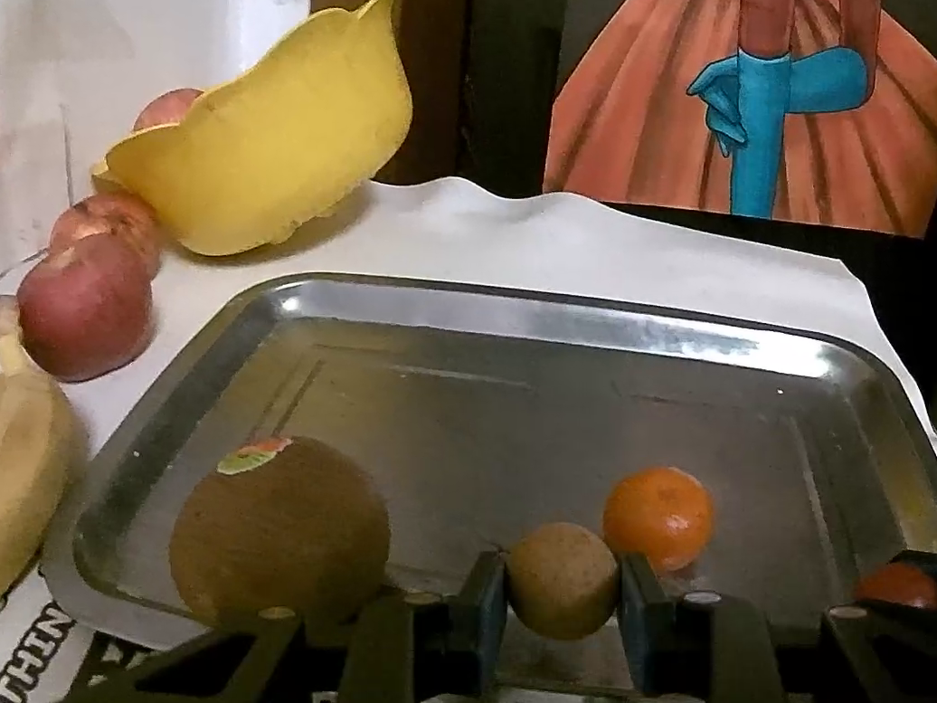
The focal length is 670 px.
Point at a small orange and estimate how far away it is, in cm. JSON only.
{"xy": [657, 518], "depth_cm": 18.8}
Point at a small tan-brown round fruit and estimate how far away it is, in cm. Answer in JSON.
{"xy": [563, 580], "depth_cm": 14.1}
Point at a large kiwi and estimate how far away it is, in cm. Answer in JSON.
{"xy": [280, 531], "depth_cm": 13.9}
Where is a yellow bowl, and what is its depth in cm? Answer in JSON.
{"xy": [284, 142], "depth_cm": 29.3}
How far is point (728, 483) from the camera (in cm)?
23.8
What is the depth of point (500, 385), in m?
0.27
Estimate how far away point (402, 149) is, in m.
0.54
